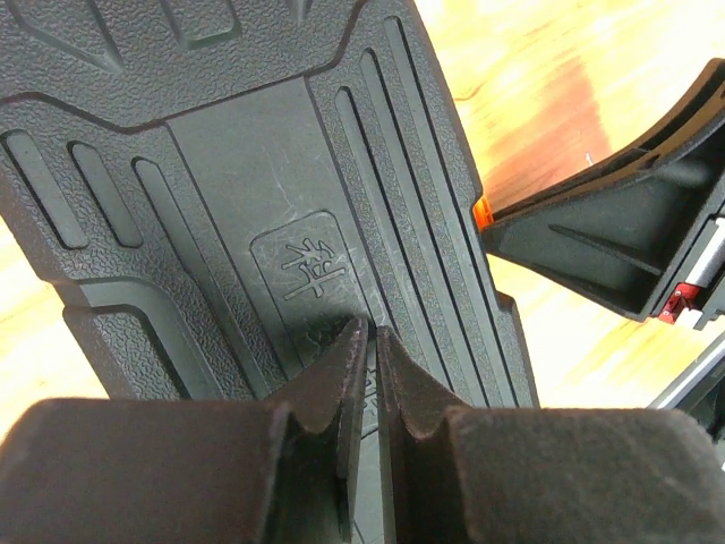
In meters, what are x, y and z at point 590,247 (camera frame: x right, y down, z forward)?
(0.097, -0.012, 0.192)

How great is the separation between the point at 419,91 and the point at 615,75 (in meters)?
0.18

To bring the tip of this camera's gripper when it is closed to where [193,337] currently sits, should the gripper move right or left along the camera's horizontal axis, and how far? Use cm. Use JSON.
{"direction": "left", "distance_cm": 4.9}

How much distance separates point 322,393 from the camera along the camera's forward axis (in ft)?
0.28

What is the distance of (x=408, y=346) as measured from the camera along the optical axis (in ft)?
0.52

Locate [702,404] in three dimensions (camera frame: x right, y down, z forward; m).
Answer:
(0.251, 0.096, 0.329)

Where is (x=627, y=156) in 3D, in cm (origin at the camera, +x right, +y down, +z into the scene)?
(11.3, -5.2, 19.2)

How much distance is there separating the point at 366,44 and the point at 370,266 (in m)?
0.07

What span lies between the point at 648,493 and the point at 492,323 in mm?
148

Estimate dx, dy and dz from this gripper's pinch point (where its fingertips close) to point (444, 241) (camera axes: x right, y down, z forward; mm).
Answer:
(28, -31, 10)

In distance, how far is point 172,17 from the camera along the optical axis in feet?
0.38

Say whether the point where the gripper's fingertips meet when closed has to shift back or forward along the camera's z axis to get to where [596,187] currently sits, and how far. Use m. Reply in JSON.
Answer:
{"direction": "forward", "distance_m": 0.035}

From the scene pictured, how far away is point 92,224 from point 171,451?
10.1 centimetres

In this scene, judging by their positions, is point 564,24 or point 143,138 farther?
point 564,24

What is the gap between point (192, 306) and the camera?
0.12 metres

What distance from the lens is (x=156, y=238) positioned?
0.12m

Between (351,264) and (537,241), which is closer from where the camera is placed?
(351,264)

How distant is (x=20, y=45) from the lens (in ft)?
0.33

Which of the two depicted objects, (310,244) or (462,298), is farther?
(462,298)

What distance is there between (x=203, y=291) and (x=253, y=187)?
1.30 inches

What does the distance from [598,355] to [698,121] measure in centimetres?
16.5

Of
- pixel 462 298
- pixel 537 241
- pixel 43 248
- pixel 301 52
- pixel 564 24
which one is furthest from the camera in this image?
pixel 564 24

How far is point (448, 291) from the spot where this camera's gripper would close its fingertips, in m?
0.04

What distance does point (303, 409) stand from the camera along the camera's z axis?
0.246 ft

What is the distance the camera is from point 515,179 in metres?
0.24

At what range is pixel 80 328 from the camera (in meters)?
0.12

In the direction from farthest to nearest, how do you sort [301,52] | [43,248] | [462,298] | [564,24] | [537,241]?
[564,24], [537,241], [462,298], [301,52], [43,248]
